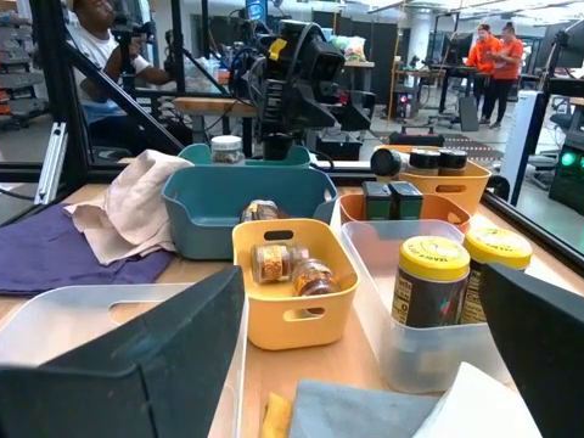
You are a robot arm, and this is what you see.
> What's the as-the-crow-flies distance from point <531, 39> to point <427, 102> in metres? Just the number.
1.23
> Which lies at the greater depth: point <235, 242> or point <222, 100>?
point <222, 100>
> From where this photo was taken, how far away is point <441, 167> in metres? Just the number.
0.57
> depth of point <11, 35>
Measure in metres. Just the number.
4.09
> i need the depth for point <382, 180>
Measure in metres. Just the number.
0.62
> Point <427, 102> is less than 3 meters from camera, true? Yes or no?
no
